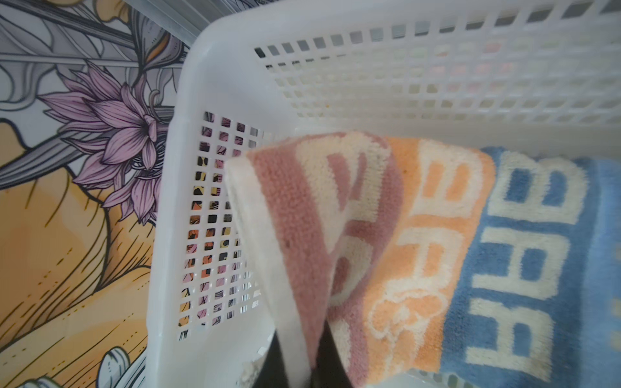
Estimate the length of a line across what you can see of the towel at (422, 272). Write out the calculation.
True span ≈ 12.3 cm
Endpoints: (422, 139), (422, 370)
Apparent span = 370 - 139 = 231 px
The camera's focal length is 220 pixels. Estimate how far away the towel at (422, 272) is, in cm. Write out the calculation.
Distance = focal length · true span / apparent span = 220 · 12.3 / 231 = 11.7 cm
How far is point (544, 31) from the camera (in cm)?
9.2
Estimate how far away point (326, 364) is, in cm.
6.1
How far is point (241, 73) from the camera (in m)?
0.156
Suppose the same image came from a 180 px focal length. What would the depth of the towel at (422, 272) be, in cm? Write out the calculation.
Distance = focal length · true span / apparent span = 180 · 12.3 / 231 = 9.6 cm
